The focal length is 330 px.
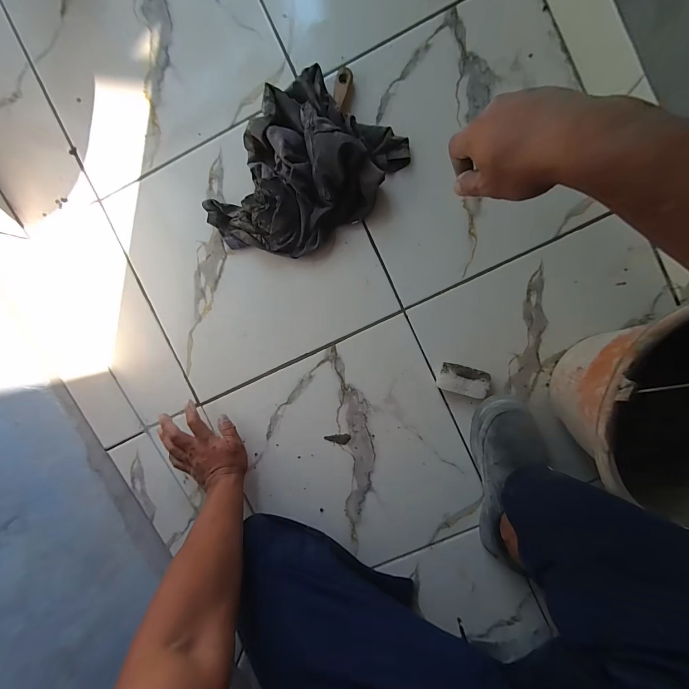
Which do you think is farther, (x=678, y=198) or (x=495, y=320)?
(x=495, y=320)

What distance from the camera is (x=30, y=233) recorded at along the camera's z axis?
1.952 feet

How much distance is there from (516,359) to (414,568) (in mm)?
416

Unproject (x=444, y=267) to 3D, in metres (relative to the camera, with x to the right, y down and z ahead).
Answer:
(0.168, -0.129, 0.555)

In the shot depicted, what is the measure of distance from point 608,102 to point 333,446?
1.787 feet

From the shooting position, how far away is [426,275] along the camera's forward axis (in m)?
0.560

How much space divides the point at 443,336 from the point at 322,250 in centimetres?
25.4

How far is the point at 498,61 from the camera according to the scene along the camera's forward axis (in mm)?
534

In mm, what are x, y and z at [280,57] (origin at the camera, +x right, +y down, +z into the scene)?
(-105, -472, 546)

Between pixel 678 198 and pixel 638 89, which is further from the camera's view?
pixel 638 89

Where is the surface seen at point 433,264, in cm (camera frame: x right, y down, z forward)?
(14.9, -13.4, 55.7)

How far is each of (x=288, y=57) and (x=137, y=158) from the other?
30.4 cm

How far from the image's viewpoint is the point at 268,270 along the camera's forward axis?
57.2cm

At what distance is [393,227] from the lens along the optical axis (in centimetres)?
55.8

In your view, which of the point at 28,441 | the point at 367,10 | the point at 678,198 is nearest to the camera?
the point at 678,198

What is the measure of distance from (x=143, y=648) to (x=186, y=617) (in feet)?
0.125

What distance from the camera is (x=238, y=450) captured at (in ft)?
1.798

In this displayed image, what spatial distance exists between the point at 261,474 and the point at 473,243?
55.1cm

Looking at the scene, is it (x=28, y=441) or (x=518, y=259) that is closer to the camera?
(x=28, y=441)

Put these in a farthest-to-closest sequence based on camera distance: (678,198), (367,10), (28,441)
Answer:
1. (367,10)
2. (28,441)
3. (678,198)

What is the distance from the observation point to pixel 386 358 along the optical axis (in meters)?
0.576

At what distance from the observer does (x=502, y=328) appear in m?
0.559

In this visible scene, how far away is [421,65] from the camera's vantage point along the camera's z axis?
53.2 centimetres
